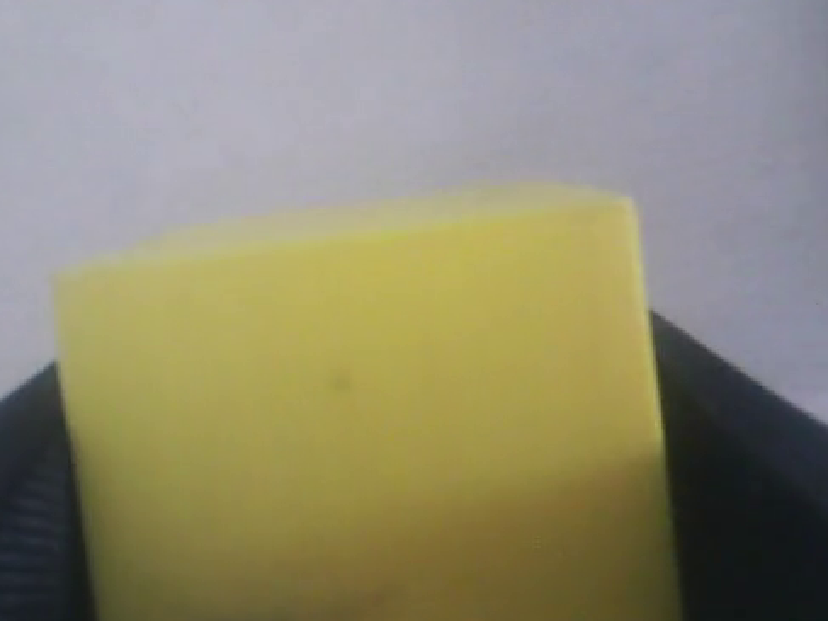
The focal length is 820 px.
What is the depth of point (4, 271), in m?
0.19
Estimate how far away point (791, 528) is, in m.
0.08
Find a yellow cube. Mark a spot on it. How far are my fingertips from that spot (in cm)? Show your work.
Where the fingertips would meet: at (367, 404), depth ≈ 12.1 cm
Yellow cube: at (368, 427), depth ≈ 8.7 cm
Ahead = object depth − fingertip depth = 8.7 − 12.1 = -3.4 cm
Right of the fingertips ≈ 0.0 cm
Down from the fingertips ≈ -0.5 cm
Straight-line distance = √(ahead² + right² + down²) = √((-3.4)² + 0.0² + (-0.5)²) = 3.4 cm
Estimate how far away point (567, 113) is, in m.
0.19
